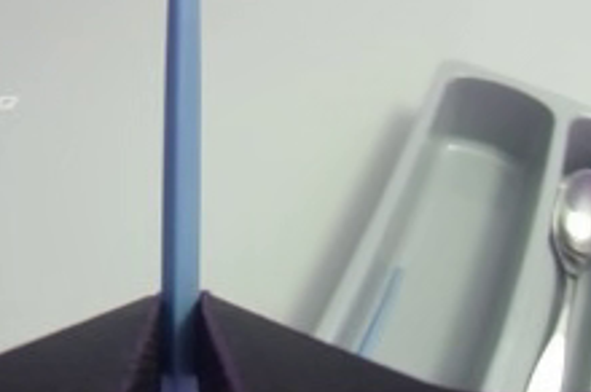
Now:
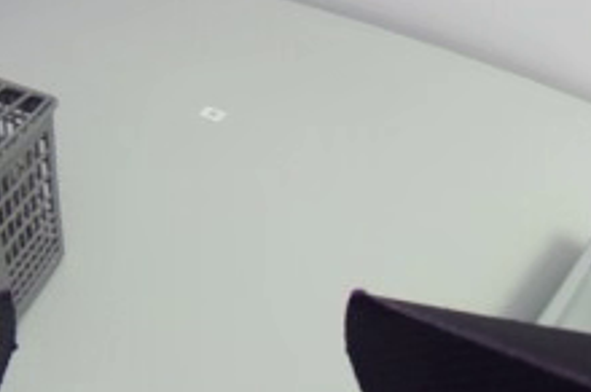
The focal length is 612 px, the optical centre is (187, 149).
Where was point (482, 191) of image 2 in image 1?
[300, 90]
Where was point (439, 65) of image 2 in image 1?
out of view
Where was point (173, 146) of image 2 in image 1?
out of view
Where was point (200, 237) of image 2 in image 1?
[11, 241]
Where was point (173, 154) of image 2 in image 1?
out of view
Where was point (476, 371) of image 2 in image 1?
on the gripper
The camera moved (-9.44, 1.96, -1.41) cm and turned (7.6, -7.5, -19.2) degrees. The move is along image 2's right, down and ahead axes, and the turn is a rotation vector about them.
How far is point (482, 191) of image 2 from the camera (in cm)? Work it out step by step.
Same point in image 1: (300, 90)
Lens distortion: too large to triangulate
Depth by eye: about 45.0 cm
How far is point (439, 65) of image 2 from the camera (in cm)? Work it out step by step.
Same point in image 1: out of view, so can't triangulate
Depth by eye: about 60.8 cm
